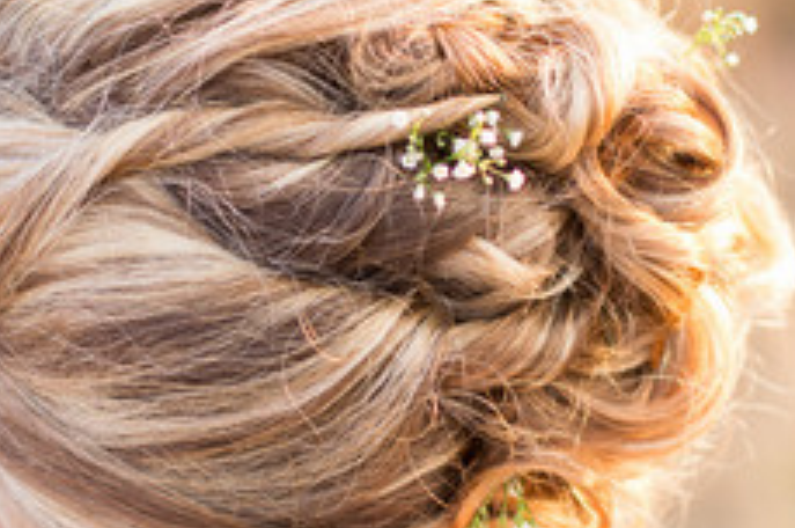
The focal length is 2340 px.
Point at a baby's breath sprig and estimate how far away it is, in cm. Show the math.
Pixel: (459, 154)
Endpoints: (400, 161), (519, 144)
Size in pixels = √((519 − 400)² + (161 − 144)²) = 120 px
Physical size ≈ 3.2 cm
Depth = focal length × physical size / size in pixels = 2340 × 3.2 / 120 = 62.4 cm
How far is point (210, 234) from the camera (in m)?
0.621
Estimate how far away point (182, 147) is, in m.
0.622
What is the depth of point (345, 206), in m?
0.618
